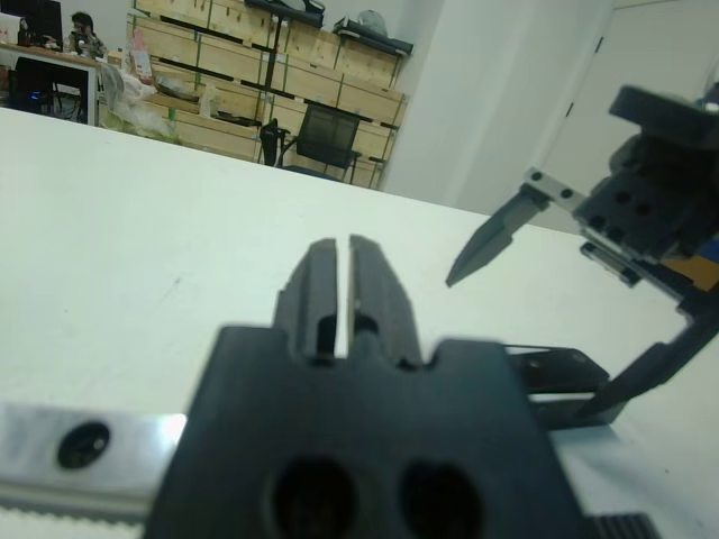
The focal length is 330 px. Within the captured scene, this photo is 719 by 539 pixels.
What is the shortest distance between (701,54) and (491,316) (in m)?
2.555

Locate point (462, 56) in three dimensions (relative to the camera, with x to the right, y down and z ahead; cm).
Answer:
(89.6, -157.1, 241.7)

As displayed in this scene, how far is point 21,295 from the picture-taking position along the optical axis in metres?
0.170

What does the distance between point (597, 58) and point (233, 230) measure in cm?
319.2

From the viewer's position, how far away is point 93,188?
32.3cm

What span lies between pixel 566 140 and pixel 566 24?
0.835m

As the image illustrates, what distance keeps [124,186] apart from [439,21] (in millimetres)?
2747

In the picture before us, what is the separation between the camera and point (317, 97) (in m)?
2.557

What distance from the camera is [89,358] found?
0.147 meters

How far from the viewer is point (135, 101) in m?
2.153

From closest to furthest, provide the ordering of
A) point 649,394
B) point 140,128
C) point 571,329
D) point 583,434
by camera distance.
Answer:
point 583,434
point 649,394
point 571,329
point 140,128

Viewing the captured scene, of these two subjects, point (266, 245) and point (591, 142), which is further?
point (591, 142)

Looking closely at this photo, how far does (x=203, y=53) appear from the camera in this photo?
2485mm

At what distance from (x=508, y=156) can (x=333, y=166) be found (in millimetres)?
1466

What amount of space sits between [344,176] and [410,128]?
64.7 cm

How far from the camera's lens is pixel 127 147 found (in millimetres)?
490

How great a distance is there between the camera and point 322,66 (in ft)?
8.198

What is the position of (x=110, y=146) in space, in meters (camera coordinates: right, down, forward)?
(-0.328, -0.179, 0.472)

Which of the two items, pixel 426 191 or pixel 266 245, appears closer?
pixel 266 245

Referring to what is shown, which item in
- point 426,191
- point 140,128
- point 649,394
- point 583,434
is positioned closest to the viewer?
point 583,434

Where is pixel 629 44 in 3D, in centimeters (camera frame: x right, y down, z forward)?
(190.6, -149.4, 209.9)

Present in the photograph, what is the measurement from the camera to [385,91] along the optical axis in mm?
2573

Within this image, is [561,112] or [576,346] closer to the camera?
[576,346]
